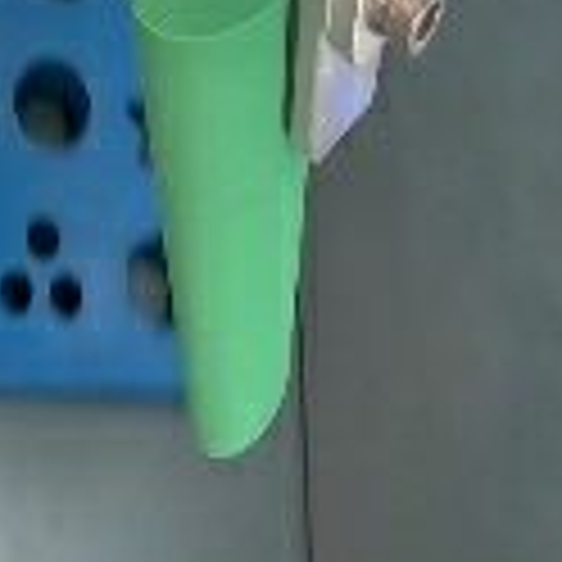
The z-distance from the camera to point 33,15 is 389 mm.
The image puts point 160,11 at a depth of 115 mm.
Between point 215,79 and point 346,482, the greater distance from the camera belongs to point 346,482.
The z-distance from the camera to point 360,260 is 478 mm.
